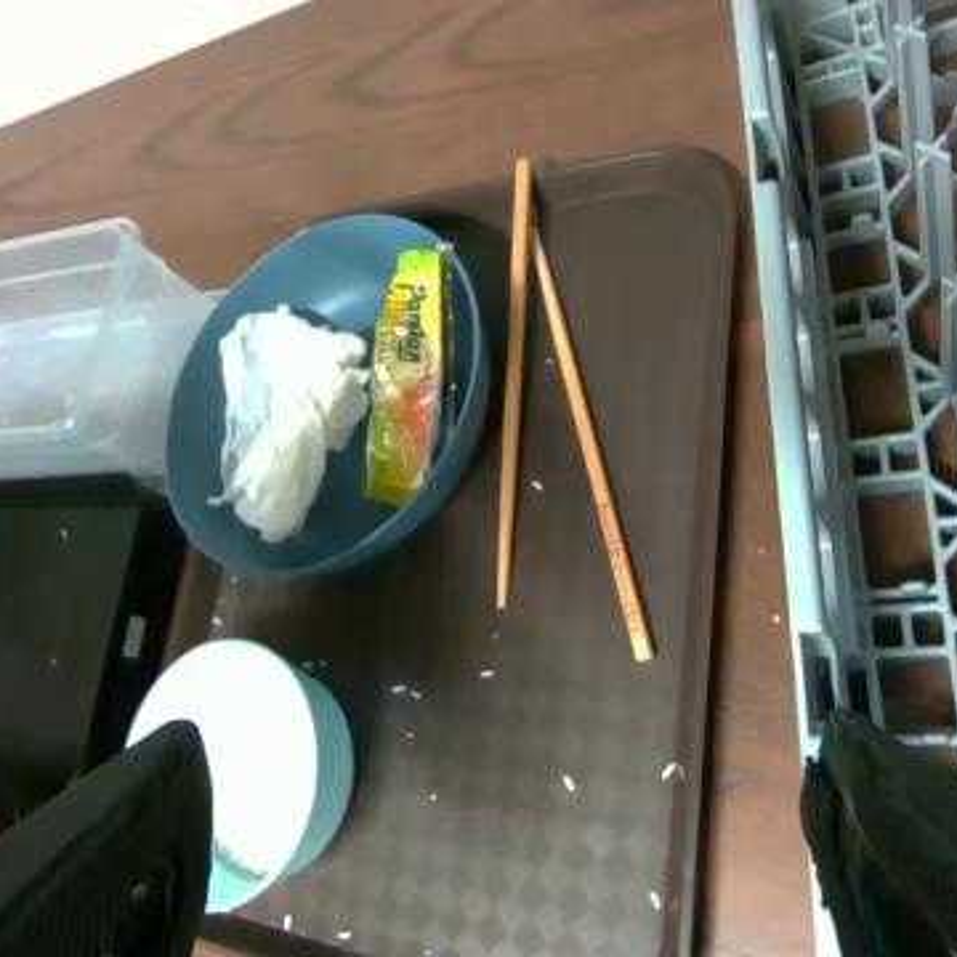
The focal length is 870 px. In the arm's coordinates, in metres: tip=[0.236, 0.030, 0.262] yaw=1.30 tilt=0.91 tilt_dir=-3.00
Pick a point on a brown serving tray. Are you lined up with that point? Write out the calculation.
Brown serving tray: at (517, 838)
Going straight down, the gripper lands at: (832, 813)
Gap right in the picture ~ -0.129 m
Gap up in the picture ~ -0.010 m
Picture right, in the arm's axes = (cos(yaw), sin(yaw)) = (cos(1.30), sin(1.30)) = (0.267, 0.964)
Picture up, in the arm's axes = (-sin(yaw), cos(yaw)) = (-0.964, 0.267)
Move = gap right * picture right + gap up * picture up = -0.129 * (0.267, 0.964) + (-0.010) * (-0.964, 0.267) = (-0.025, -0.127) m
New position = tip + move = (0.236, 0.030) + (-0.025, -0.127) = (0.211, -0.097) m
Length of the move = sqrt((-0.025)**2 + (-0.127)**2) = 0.129 m
Lined up (within 0.02 m)? 0.129 >= 0.02, so no
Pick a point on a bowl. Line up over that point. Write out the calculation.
Bowl: at (264, 713)
Going straight down, the gripper lands at: (832, 813)
Gap right in the picture ~ -0.265 m
Gap up in the picture ~ 0.046 m
Picture right, in the arm's axes = (cos(yaw), sin(yaw)) = (cos(1.30), sin(1.30)) = (0.267, 0.964)
Picture up, in the arm's axes = (-sin(yaw), cos(yaw)) = (-0.964, 0.267)
Move = gap right * picture right + gap up * picture up = -0.265 * (0.267, 0.964) + 0.046 * (-0.964, 0.267) = (-0.115, -0.243) m
New position = tip + move = (0.236, 0.030) + (-0.115, -0.243) = (0.121, -0.213) m
Length of the move = sqrt((-0.115)**2 + (-0.243)**2) = 0.269 m
Lined up already (within 0.02 m)? 0.269 >= 0.02, so no
